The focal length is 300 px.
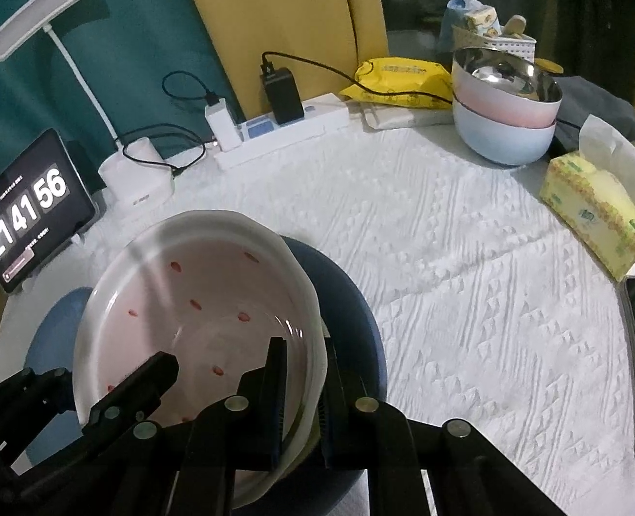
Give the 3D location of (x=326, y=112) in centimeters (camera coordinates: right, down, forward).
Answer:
(1.4, -19.0, 35.9)

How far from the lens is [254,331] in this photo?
0.472 feet

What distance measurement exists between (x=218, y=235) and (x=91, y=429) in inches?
3.68

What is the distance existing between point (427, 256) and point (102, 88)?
0.448 meters

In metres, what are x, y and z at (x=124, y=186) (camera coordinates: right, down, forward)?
(-0.270, -0.103, 0.351)

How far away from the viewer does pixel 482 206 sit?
24.8 cm

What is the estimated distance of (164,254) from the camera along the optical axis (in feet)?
0.419

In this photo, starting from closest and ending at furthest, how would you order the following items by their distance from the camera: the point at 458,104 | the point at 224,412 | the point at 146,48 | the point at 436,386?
the point at 224,412, the point at 436,386, the point at 458,104, the point at 146,48

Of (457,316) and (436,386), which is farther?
(457,316)

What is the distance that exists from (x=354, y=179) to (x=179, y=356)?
24.0cm

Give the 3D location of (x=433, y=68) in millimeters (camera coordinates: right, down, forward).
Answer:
(157, -250, 318)

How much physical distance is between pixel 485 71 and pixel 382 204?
195mm

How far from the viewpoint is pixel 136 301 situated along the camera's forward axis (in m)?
0.128

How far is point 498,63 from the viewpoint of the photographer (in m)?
0.228

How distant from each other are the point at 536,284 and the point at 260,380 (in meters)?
0.219

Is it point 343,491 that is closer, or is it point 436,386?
point 343,491

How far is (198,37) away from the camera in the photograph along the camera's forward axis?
1.030 ft

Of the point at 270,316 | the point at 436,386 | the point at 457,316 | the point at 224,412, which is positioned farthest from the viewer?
the point at 457,316

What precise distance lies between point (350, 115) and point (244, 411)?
0.397 meters

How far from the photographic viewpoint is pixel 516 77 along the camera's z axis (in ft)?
0.735

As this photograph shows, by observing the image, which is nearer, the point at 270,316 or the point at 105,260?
the point at 270,316

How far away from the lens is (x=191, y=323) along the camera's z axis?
0.148 metres

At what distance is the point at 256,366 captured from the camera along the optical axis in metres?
0.136
